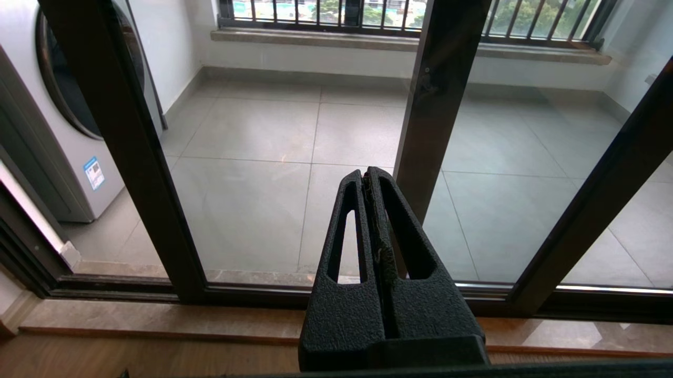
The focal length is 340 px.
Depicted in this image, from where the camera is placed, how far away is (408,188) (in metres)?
0.614

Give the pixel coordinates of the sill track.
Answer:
(253, 294)
